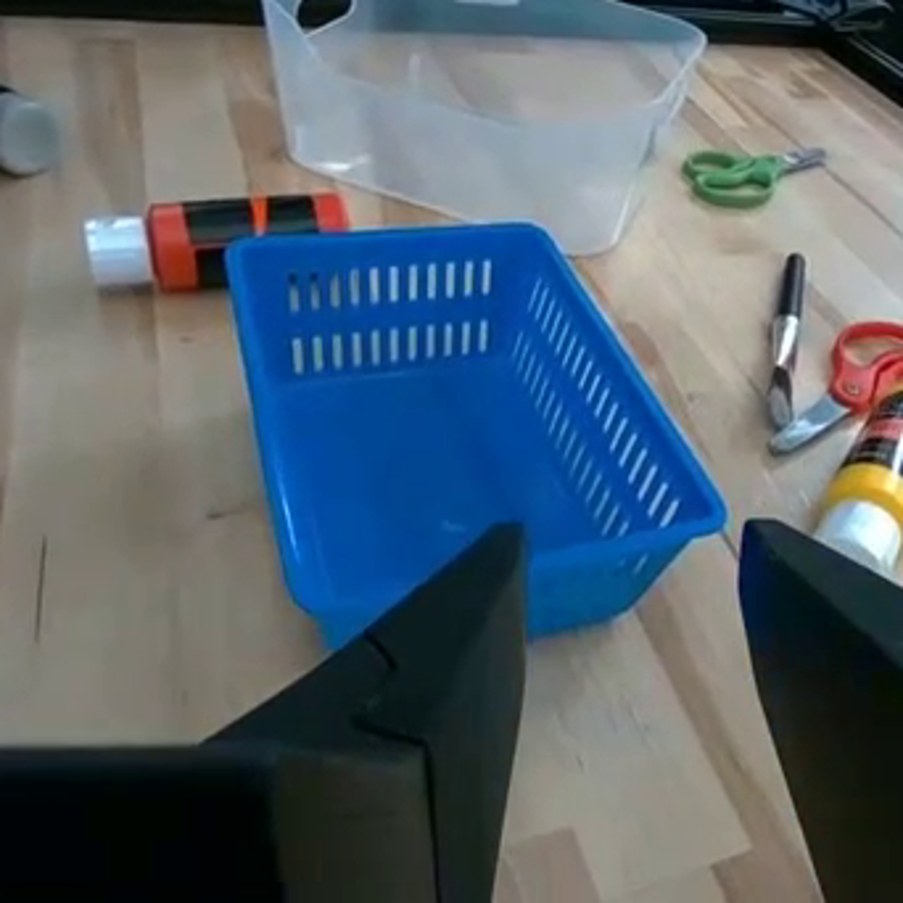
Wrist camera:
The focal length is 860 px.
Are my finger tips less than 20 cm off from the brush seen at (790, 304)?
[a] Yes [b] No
[b]
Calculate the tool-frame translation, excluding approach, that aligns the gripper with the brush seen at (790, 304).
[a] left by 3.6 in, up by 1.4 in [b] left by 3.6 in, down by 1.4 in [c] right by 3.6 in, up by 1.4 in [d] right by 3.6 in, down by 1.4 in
[d]
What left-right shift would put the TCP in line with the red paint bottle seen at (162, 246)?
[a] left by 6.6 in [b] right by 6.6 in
[a]
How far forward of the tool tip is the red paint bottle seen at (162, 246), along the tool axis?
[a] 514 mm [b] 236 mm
[b]
